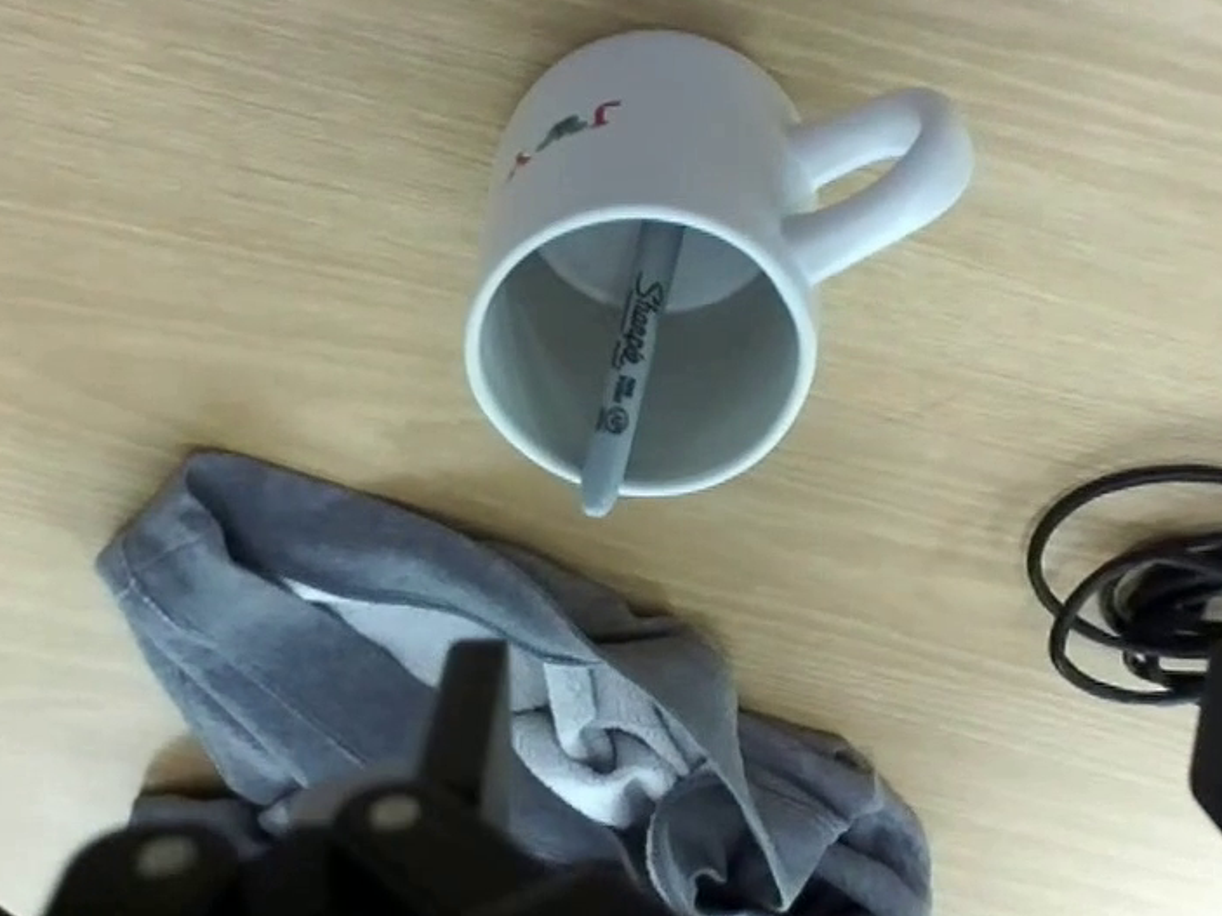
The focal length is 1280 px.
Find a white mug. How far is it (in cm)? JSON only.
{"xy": [657, 134], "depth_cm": 31.4}
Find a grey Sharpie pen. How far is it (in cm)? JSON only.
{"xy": [657, 251], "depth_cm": 36.2}
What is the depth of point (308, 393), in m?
0.458
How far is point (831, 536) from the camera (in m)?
0.489
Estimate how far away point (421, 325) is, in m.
0.437
